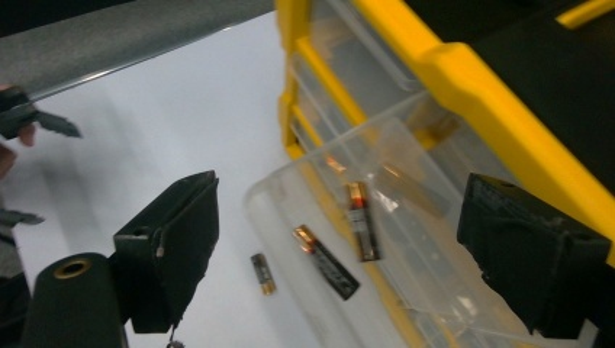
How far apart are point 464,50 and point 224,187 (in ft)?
1.168

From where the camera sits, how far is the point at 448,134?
21.6cm

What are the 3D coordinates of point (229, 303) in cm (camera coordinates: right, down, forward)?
(-9.3, 15.7, 37.8)

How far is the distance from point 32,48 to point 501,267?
1.666 meters

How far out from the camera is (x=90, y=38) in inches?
49.33

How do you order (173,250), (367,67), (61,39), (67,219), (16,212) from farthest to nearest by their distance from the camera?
(61,39) > (67,219) > (16,212) > (367,67) > (173,250)

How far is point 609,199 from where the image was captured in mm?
112

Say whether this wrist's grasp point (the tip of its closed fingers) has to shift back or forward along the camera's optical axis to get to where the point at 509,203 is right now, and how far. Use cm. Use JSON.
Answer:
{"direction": "back", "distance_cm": 3.9}

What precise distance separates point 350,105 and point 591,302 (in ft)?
0.632

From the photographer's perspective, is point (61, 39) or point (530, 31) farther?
point (61, 39)

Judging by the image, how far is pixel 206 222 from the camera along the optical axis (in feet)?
0.276

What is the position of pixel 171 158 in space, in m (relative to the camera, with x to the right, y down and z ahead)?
(-0.190, -0.021, 0.442)

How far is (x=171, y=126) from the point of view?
460mm

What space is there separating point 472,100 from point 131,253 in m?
0.131

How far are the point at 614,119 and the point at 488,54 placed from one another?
2.20 inches

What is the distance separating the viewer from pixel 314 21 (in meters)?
0.241

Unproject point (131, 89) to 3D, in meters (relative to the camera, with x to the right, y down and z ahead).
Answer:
(-0.268, -0.129, 0.478)

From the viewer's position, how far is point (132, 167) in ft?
1.421

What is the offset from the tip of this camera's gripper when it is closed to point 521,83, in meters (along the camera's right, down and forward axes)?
(0.081, -0.045, 0.019)

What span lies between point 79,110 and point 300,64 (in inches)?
15.01

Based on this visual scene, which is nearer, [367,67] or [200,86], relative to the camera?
[367,67]

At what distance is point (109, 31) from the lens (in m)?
1.275

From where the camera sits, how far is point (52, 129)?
13.09 inches

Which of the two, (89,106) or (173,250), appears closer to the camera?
(173,250)

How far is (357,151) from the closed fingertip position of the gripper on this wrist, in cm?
5.6

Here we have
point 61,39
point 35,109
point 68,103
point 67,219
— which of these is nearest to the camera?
point 35,109

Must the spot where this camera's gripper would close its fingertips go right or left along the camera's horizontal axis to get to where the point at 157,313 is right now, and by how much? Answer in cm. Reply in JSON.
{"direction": "left", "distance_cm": 4.1}
